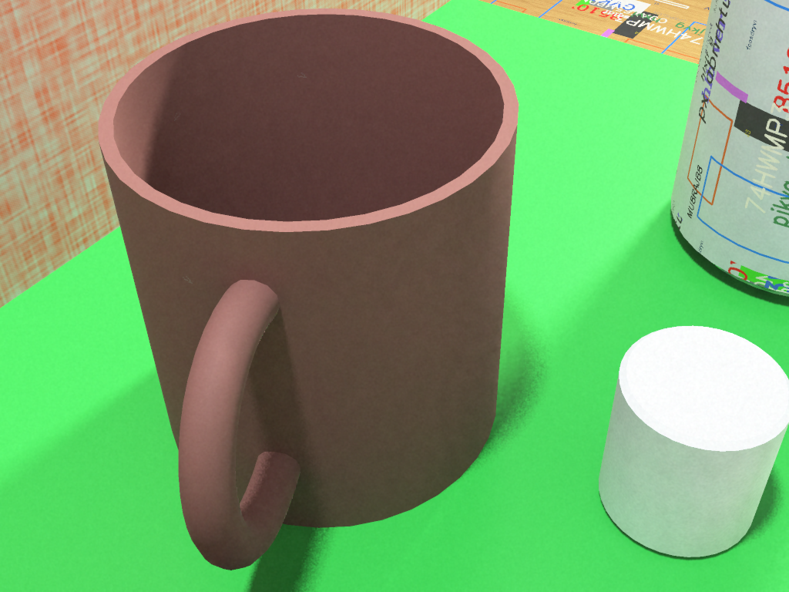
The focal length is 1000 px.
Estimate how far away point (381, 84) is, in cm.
24.6
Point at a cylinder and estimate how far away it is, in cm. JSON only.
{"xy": [692, 438], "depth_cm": 20.0}
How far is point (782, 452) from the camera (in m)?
0.25
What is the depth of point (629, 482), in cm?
21.9
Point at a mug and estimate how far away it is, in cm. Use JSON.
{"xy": [333, 295], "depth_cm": 18.5}
